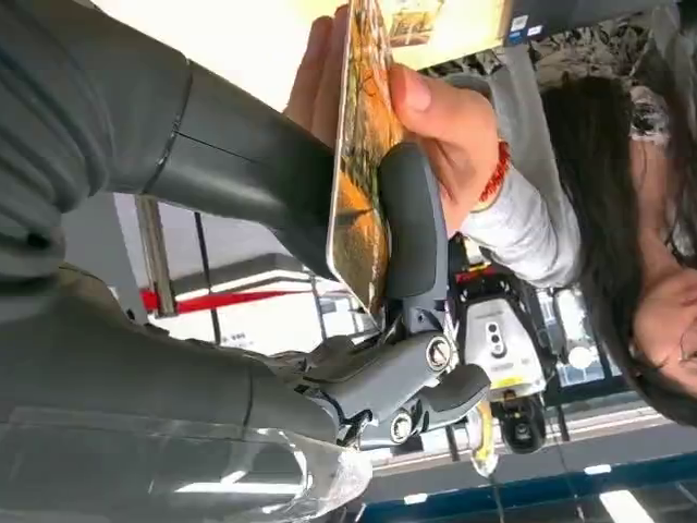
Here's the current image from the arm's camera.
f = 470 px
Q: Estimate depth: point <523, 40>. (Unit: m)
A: About 0.563 meters.
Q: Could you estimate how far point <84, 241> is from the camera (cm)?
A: About 108.7 centimeters.
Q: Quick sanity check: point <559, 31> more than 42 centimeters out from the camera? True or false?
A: True.
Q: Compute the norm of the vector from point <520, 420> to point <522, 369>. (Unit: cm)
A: About 24.6 centimeters.
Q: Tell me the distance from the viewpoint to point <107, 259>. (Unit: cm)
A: About 112.4 centimeters.
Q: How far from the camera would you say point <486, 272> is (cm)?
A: About 191.4 centimeters.
